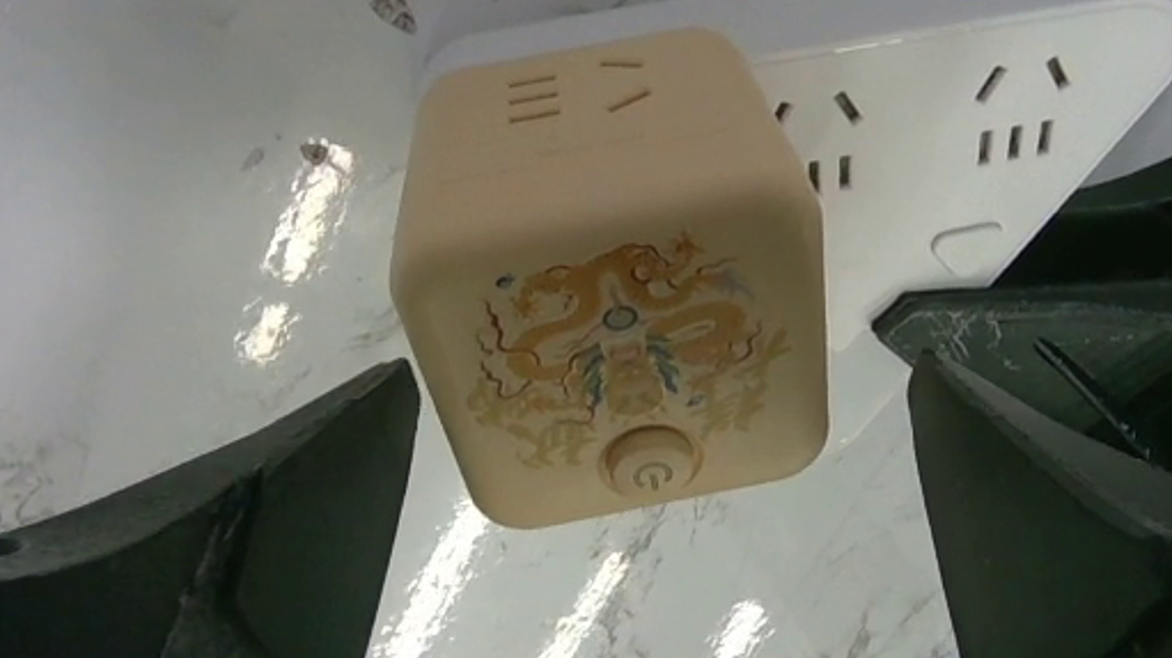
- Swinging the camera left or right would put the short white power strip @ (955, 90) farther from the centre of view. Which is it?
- left
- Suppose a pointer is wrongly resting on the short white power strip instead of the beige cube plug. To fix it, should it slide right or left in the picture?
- left
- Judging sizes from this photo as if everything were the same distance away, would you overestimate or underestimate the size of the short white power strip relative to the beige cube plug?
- underestimate
